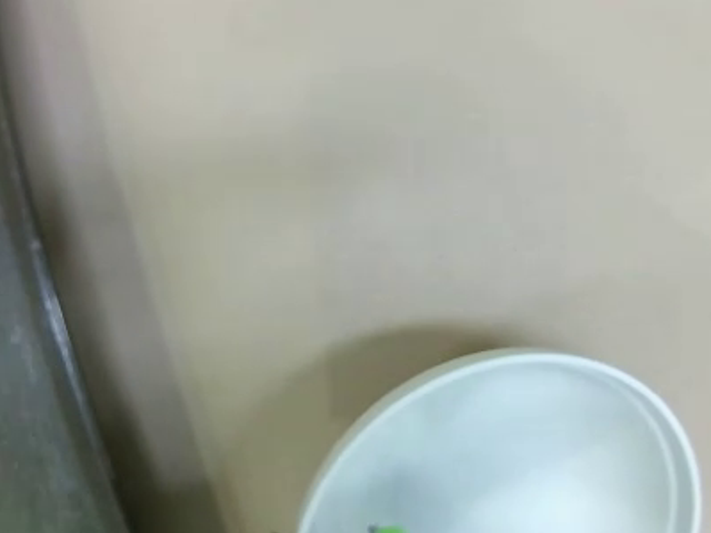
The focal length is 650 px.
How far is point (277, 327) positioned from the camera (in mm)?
179

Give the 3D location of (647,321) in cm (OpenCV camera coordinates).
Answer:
(10.2, 1.7, 21.0)

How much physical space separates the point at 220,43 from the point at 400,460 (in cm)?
12.3

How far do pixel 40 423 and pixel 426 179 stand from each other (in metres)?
0.13

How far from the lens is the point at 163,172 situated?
16.8 centimetres

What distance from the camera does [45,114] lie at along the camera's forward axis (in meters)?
0.16

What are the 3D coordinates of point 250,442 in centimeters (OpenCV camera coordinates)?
(-3.0, 5.1, 18.0)

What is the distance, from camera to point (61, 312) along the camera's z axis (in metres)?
0.16

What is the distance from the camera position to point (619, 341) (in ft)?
0.68

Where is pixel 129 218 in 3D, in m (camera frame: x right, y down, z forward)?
(-0.060, -0.014, 0.166)

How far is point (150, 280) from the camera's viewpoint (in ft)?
0.56

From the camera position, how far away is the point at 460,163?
0.19m

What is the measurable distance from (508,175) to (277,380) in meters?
0.09

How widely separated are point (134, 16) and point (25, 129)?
4.3 centimetres

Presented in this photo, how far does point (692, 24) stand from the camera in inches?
8.10

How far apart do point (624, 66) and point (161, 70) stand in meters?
0.15

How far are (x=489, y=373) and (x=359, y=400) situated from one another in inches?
1.63

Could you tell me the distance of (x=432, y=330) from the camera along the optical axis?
190mm
